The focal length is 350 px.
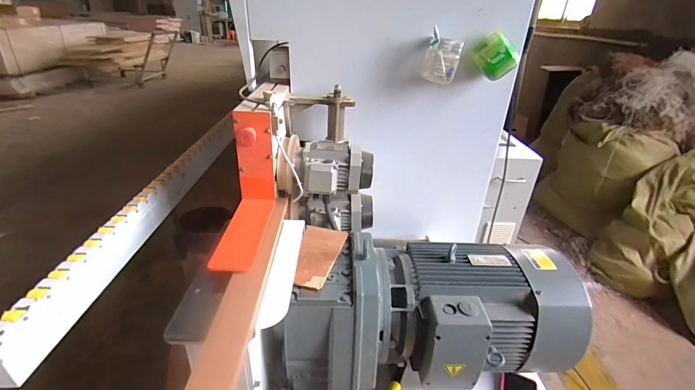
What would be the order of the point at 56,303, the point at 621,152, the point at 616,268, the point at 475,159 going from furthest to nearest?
the point at 621,152 > the point at 616,268 > the point at 475,159 > the point at 56,303

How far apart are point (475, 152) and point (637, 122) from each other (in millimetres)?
1830

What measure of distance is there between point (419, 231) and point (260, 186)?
0.70 m

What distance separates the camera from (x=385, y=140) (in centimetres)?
116.8

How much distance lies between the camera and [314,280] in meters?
0.67

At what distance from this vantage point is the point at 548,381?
1.42m

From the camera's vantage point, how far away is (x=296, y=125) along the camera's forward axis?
104.6 centimetres

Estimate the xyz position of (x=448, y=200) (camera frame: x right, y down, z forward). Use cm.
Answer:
(35.5, 1.9, 122.1)

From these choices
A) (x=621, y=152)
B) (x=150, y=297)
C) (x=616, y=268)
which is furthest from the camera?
(x=621, y=152)

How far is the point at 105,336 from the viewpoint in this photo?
1405 millimetres

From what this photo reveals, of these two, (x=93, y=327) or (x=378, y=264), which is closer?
(x=378, y=264)

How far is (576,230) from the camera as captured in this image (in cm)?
244.0

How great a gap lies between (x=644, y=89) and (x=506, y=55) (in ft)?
6.45

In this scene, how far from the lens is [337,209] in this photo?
3.026ft

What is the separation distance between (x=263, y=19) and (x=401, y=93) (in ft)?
1.42

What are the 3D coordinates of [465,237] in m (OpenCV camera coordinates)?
(0.428, 0.155, 1.256)

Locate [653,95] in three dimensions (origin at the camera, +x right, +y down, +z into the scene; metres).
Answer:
(1.892, -0.617, 2.142)

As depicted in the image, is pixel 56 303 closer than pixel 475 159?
Yes

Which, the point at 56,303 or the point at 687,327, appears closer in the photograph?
the point at 56,303

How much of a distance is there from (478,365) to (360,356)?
0.728 ft

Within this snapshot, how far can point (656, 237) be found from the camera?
205.7 centimetres

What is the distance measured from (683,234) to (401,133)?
2017mm

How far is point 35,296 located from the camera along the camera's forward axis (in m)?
0.60
